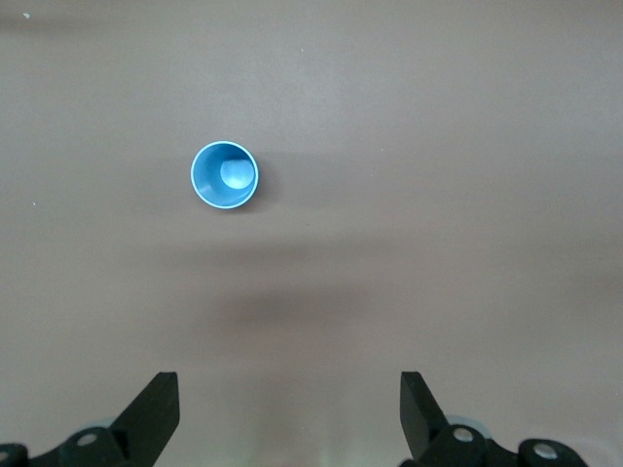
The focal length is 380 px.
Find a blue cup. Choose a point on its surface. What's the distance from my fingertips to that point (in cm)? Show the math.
Where the fingertips would meet: pixel (290, 380), depth ≈ 16.4 cm
Blue cup: pixel (224, 170), depth ≈ 53.9 cm
Ahead = object depth − fingertip depth = 53.9 − 16.4 = 37.5 cm
Right of the fingertips ≈ -11.8 cm
Down from the fingertips ≈ -15.8 cm
Total distance = √(ahead² + right² + down²) = √(37.5² + (-11.8)² + (-15.8)²) = 42.4 cm
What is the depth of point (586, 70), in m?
0.528
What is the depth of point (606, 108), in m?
0.542
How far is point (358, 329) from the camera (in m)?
0.602
